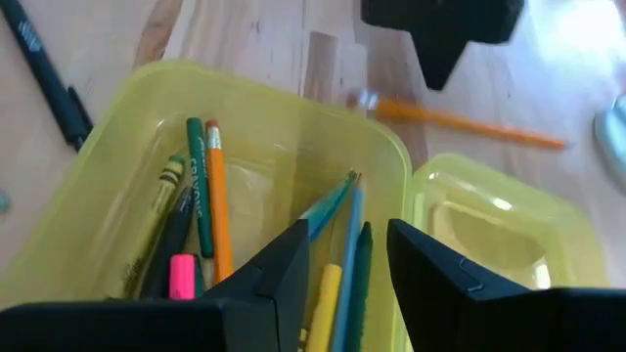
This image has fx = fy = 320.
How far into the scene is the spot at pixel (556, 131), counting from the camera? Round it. 10 inches
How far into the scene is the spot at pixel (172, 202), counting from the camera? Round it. 6 inches
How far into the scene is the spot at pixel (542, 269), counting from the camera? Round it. 8 inches
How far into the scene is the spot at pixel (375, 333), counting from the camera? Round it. 6 inches
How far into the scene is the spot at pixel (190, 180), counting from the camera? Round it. 6 inches
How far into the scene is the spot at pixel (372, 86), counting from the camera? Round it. 9 inches
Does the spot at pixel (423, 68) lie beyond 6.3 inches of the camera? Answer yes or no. Yes
